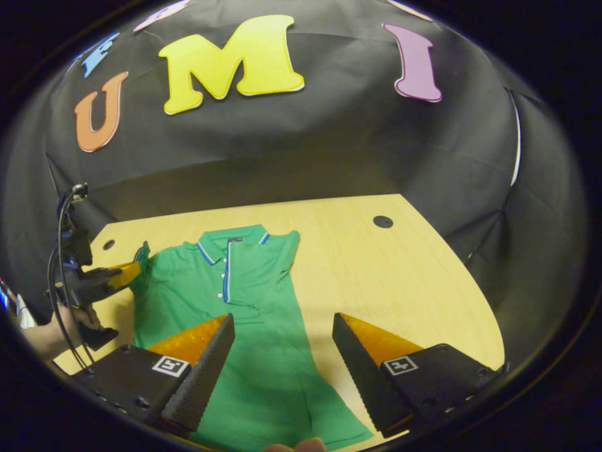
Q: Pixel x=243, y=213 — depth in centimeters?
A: 54.8
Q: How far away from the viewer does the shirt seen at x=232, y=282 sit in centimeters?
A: 34.2
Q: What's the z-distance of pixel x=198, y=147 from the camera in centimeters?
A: 41.3
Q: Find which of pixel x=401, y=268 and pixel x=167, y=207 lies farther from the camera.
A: pixel x=167, y=207
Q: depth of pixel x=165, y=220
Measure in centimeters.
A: 53.2
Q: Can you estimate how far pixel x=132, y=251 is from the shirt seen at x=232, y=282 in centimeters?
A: 34.8
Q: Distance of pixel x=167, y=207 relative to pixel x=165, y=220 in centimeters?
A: 4.7
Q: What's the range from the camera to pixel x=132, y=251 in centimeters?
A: 40.8
